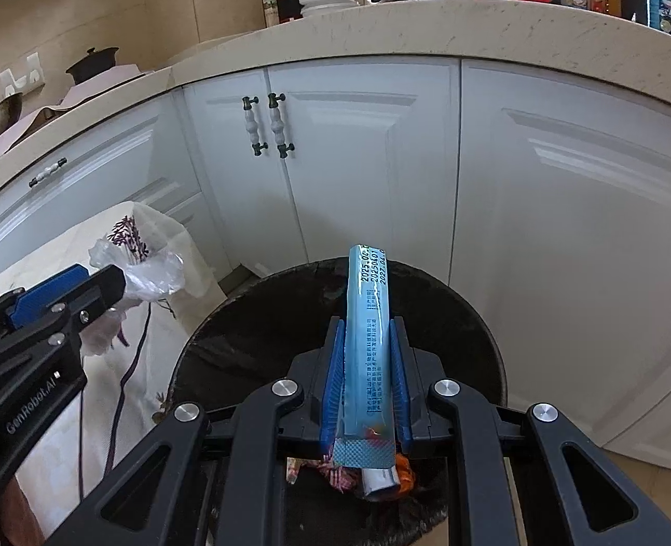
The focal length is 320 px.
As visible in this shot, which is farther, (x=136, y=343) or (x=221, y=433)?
(x=136, y=343)

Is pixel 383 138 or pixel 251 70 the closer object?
pixel 383 138

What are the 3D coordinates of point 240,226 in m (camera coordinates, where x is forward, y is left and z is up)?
(0.898, 0.279, 0.130)

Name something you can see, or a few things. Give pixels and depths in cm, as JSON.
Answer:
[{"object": "stiff blue wrapper", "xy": [367, 329], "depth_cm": 11.6}]

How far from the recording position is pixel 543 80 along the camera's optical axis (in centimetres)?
21.2

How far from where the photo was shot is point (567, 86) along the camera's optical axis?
19.7cm

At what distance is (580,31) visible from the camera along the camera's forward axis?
143 millimetres

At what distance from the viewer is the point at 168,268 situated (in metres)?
0.172

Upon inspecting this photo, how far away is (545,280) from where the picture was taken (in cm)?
34.6

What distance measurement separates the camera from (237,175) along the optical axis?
73.4 centimetres

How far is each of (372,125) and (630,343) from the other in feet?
1.548

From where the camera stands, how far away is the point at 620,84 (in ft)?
0.484

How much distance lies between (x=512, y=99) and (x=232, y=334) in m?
0.370

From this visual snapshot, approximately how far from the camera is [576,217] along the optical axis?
0.895ft

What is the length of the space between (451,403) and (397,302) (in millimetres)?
258

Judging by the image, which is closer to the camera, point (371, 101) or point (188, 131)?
point (371, 101)

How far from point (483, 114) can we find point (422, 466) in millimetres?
364

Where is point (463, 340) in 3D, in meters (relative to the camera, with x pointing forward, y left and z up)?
(0.256, -0.109, -0.059)
